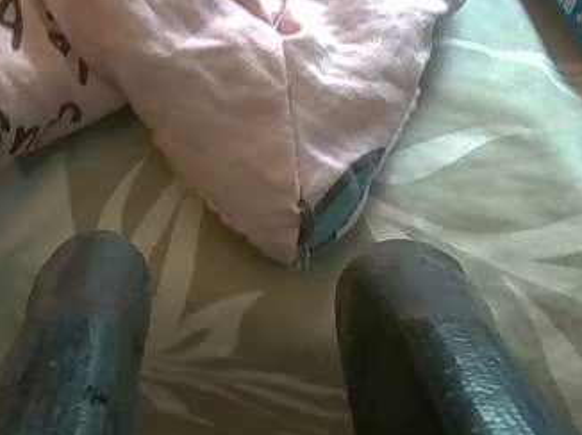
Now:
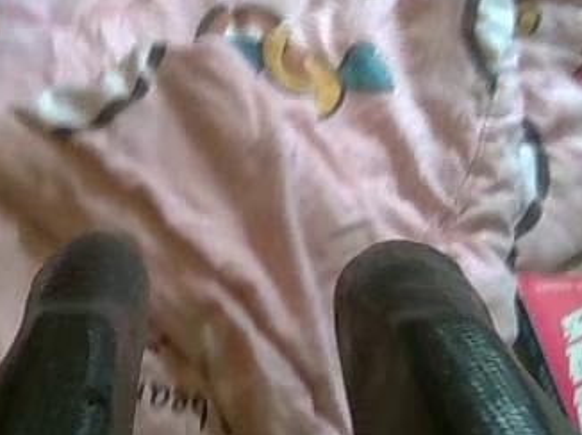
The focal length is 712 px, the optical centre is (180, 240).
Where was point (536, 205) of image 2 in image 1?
out of view
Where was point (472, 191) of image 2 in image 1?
out of view
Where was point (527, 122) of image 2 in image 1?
out of view
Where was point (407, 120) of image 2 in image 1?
out of view
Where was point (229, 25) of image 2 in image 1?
out of view
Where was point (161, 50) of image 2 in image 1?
out of view
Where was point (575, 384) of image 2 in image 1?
out of view
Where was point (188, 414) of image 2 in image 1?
out of view
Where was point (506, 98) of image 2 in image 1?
out of view
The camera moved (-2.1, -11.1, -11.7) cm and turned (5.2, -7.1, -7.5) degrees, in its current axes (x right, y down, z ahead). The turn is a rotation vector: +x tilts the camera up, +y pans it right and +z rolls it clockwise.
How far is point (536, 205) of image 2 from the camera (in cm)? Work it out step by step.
Match in image 1: out of view, so can't triangulate
Depth: about 36.9 cm
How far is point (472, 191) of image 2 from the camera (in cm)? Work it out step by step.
Match in image 1: out of view, so can't triangulate
Depth: about 35.1 cm
